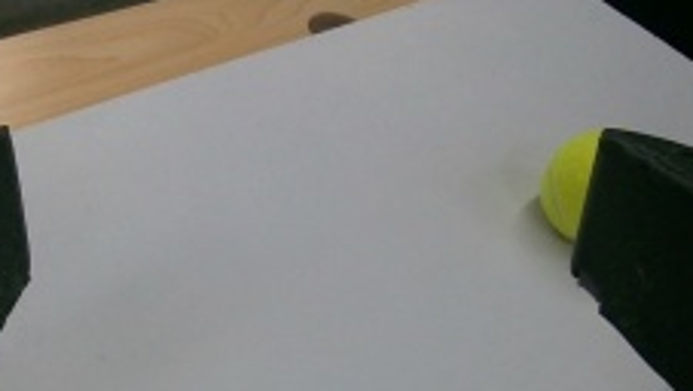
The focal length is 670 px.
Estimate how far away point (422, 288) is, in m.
0.334
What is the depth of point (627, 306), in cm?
8.8
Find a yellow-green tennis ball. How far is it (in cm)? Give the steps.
Position in the image: (563, 193)
Edges: (554, 226), (576, 134)
Span in the image = sqrt((576 - 554)^2 + (226 - 134)^2) = 95 px
Actual span ≈ 5.2 cm
Depth = focal length * actual span / span in the image = 670 * 5.2 / 95 = 36.7 cm
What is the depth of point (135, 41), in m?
0.456
